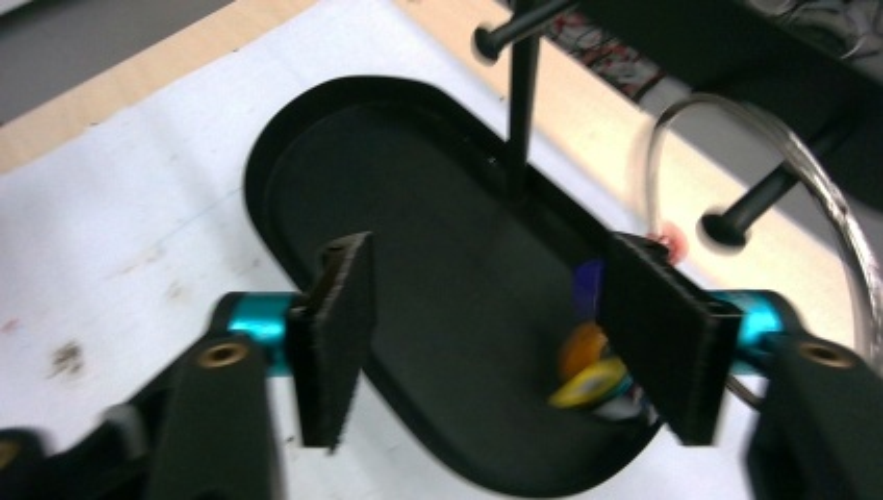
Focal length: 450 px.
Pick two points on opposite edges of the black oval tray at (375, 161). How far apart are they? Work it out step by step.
Actual span: about 29.9 cm
Opposite edges: (319, 88), (616, 470)
Span in the image = sqrt((616 - 319)^2 + (470 - 88)^2) = 484 px
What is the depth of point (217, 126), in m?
0.35
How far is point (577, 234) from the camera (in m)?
0.28
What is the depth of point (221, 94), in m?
0.37
